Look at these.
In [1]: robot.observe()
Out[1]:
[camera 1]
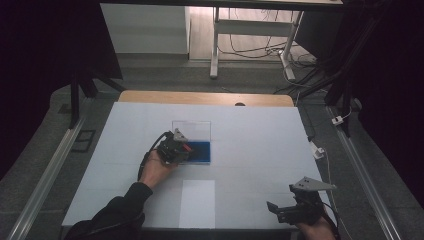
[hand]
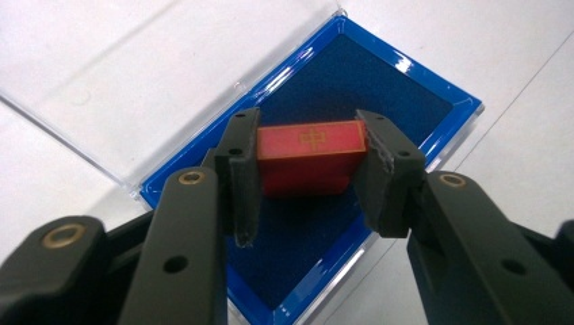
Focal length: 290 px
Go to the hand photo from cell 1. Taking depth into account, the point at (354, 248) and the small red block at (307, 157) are 1.6in apart.
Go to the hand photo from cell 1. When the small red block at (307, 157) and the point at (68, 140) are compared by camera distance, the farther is the point at (68, 140).
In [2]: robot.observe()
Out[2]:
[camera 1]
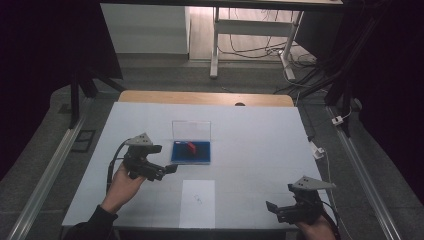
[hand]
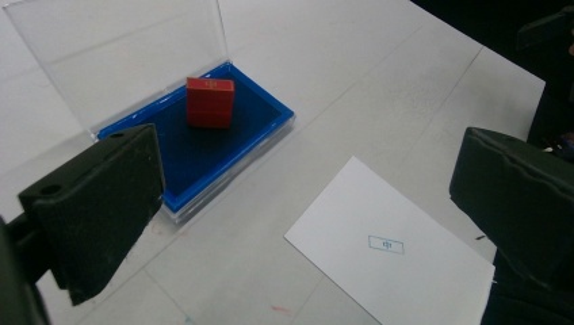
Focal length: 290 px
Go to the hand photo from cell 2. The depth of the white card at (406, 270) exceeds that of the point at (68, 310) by 2.5in.
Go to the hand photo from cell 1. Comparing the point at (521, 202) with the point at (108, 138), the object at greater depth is the point at (108, 138).
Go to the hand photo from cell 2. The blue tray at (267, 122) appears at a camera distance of 9.9in.
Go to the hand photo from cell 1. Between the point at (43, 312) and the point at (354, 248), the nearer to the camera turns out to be the point at (43, 312).
